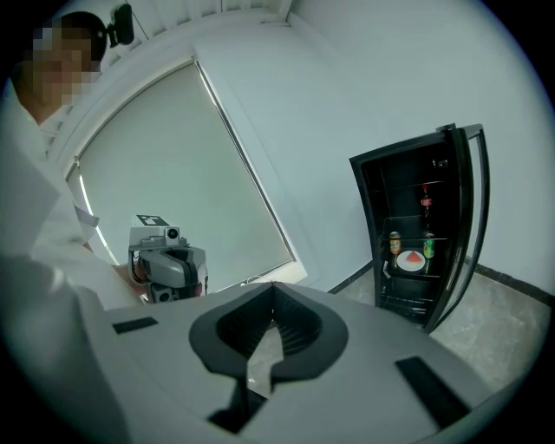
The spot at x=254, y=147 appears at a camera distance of 714 mm.
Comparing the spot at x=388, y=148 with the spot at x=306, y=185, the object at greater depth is the spot at x=306, y=185.
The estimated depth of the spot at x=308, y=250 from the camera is 868 mm.
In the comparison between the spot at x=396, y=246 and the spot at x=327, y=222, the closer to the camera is the spot at x=396, y=246.
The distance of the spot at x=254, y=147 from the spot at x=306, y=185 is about 390 mm.
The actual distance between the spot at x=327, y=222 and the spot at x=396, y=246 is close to 454 mm.
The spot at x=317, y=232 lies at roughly 857 mm from the camera.
